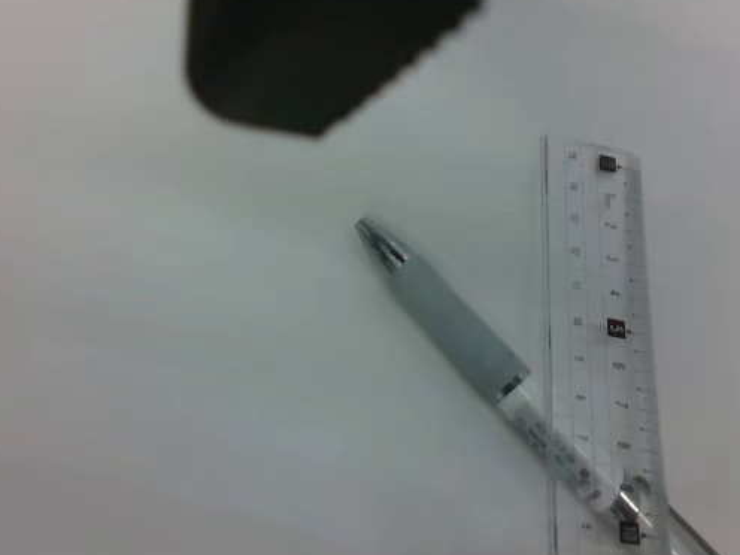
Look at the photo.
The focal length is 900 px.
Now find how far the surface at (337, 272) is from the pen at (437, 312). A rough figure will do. 0.03 m
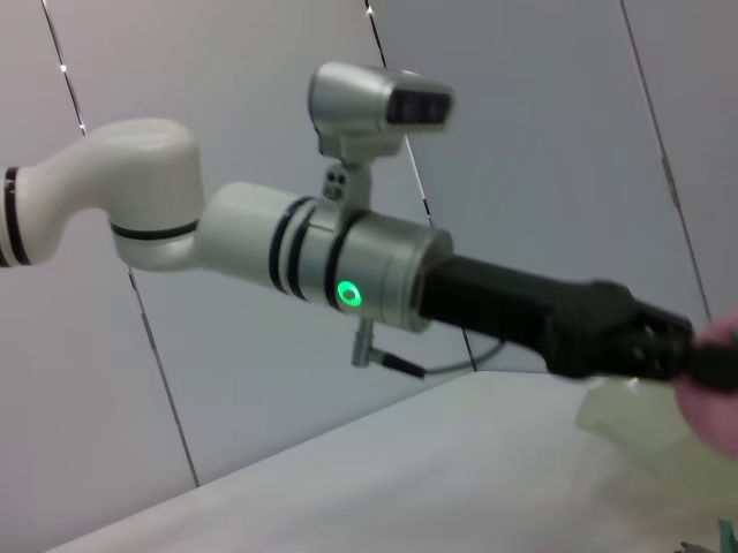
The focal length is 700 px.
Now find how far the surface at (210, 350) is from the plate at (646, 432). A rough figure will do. 0.52 m
